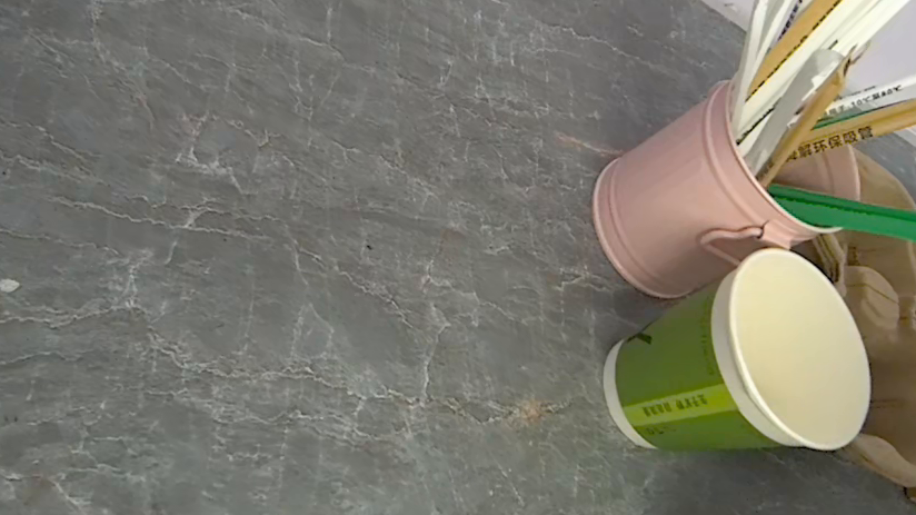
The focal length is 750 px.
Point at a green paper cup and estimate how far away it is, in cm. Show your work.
Position in the image: (743, 370)
Opposite edges: (737, 267), (737, 448)
Apparent span = 448 - 267 = 181 px
True span ≈ 8.1 cm
Distance from the camera = focal length * true span / apparent span = 750 * 8.1 / 181 = 33.6 cm
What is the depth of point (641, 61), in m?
0.551
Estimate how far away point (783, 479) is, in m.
0.463
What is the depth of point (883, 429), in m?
0.477
